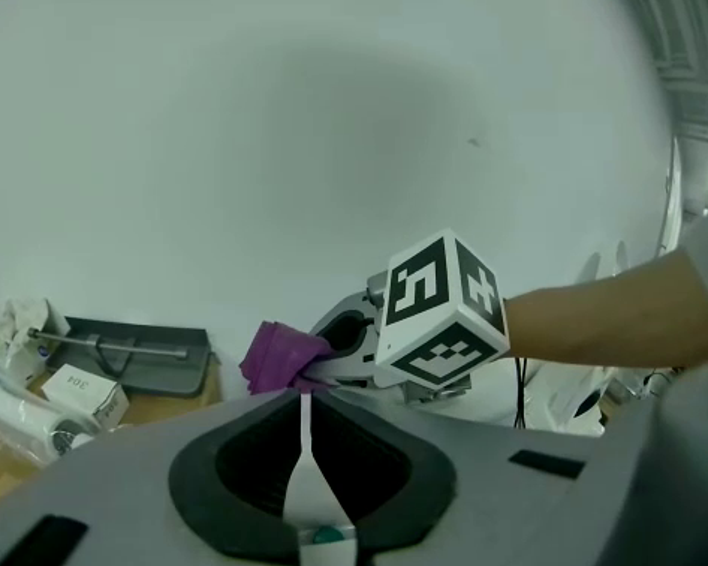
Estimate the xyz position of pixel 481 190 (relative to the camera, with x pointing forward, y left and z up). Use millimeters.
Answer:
(365, -225, 156)

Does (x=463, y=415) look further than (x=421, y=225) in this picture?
No

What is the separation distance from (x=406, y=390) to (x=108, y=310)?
464mm

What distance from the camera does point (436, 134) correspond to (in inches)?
12.02

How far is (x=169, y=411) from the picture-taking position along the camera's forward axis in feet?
0.743

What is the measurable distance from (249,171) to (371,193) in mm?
172

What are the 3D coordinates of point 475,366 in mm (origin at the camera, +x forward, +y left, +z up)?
(145, -83, -55)

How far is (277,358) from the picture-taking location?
19.9 centimetres

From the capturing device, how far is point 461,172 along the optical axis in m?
0.341

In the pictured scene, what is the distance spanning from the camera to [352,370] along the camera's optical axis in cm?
19.6

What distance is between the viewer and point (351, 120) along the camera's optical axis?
26.5 cm

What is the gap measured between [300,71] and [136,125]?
0.231 meters

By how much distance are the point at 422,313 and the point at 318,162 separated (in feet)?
0.798

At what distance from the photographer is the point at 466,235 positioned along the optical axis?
15.34 inches

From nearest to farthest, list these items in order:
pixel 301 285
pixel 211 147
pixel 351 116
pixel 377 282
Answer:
pixel 377 282 < pixel 211 147 < pixel 351 116 < pixel 301 285

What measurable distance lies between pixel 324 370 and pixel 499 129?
47.0 cm

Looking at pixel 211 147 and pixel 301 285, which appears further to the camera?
pixel 301 285

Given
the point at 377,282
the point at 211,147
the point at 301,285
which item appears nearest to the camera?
the point at 377,282

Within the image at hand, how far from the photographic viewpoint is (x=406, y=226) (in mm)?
348

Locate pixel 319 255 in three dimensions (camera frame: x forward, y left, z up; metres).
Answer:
(0.326, 0.050, 0.041)

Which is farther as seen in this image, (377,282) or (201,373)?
(201,373)

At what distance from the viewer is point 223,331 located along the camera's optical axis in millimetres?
330

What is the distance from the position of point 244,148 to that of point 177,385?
0.349 metres
